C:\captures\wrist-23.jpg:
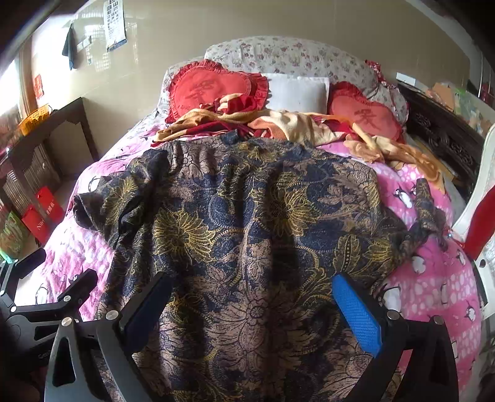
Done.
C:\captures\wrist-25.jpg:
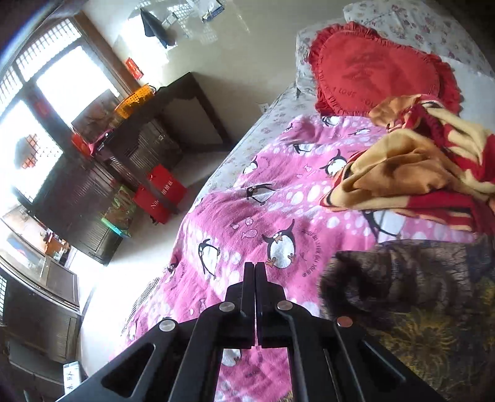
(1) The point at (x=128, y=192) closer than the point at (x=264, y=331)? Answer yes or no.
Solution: no
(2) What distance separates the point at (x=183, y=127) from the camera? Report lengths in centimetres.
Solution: The depth is 169.1 cm.
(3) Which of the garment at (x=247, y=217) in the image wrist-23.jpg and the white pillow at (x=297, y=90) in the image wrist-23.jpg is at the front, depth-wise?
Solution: The garment is closer.
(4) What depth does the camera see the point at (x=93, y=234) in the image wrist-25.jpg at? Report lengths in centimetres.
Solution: Depth: 149.5 cm.
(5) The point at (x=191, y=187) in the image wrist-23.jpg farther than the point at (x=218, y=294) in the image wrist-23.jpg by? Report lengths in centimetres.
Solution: The point at (x=191, y=187) in the image wrist-23.jpg is farther by 7.2 cm.
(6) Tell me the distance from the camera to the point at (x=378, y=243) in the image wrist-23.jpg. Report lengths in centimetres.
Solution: That's 20.1 cm.
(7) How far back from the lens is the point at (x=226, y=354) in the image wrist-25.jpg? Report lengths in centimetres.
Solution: Estimated at 18.0 cm.
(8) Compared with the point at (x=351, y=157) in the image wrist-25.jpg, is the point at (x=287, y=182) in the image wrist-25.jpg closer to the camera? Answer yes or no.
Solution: no
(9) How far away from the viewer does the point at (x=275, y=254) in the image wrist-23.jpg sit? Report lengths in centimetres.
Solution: Depth: 22.7 cm.
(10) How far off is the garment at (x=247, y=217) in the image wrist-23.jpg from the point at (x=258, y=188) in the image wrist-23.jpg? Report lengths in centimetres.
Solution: The distance is about 4.3 cm.
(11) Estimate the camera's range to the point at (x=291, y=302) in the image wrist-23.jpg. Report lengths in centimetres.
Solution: The depth is 19.9 cm.
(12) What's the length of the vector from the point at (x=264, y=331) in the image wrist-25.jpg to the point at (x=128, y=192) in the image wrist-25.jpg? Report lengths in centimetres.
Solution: 193.0 cm
